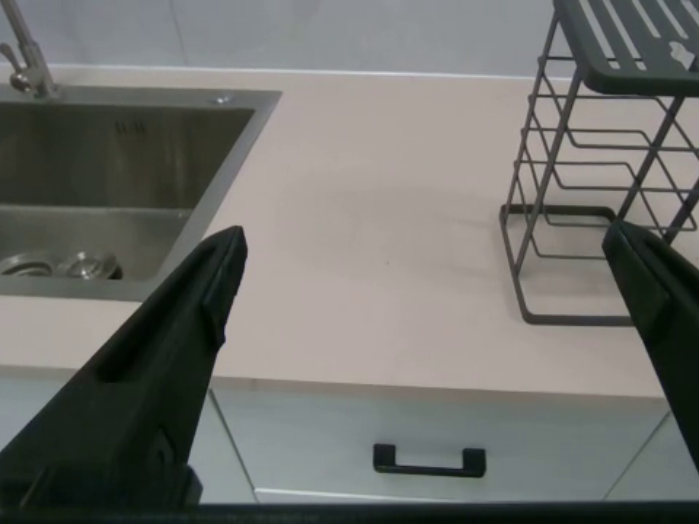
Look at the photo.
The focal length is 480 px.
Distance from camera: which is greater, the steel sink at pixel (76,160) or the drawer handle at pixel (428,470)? the steel sink
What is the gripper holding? Nothing
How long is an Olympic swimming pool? 50 metres
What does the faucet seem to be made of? Metal
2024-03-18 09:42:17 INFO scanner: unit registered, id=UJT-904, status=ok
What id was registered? UJT-904
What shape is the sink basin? The sink basin is rectangular.
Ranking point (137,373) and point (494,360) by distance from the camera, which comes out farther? point (494,360)
